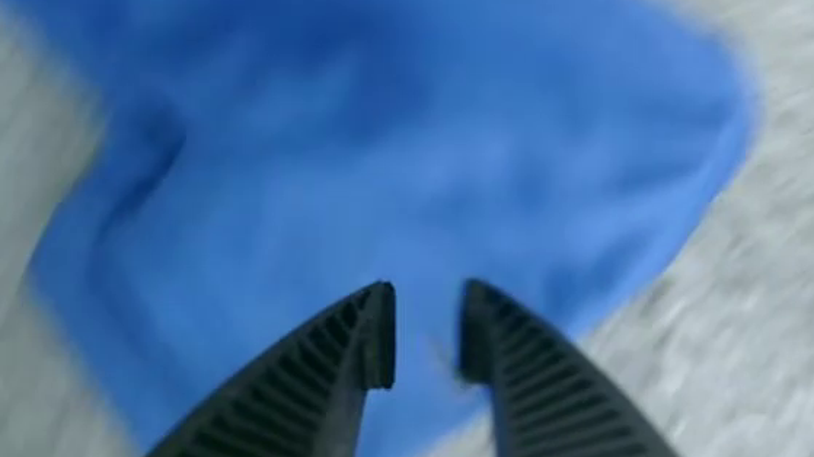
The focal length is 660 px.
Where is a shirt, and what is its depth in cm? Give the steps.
Pixel: (364, 92)
Edges: (96, 160), (743, 160)
Apparent size = 743 - 96 = 647 px
Real size ≈ 22.1 cm
Distance = focal length × real size / apparent size = 660 × 22.1 / 647 = 22.5 cm
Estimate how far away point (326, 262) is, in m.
0.211
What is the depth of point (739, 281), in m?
0.238
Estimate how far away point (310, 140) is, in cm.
21.7
